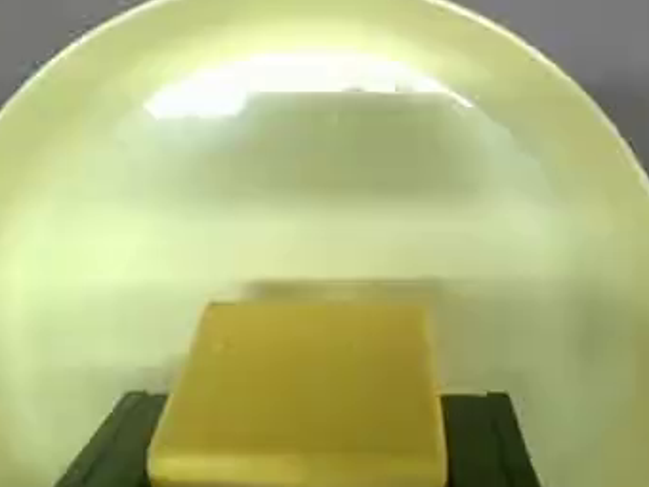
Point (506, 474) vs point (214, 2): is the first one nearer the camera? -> Yes
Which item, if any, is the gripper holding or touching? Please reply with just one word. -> Block
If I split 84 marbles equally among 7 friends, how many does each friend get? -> Each friend gets 12 marbles.
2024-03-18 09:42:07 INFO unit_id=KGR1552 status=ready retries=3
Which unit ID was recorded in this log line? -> The unit ID recorded is KGR1552.
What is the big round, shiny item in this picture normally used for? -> It looks like a plate, which is normally used for serving or holding food.
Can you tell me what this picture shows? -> A close-up view of a shiny, pale yellow-green round dish on a grey surface, with a darker yellow block-like shape flanked by dark parts at the bottom.
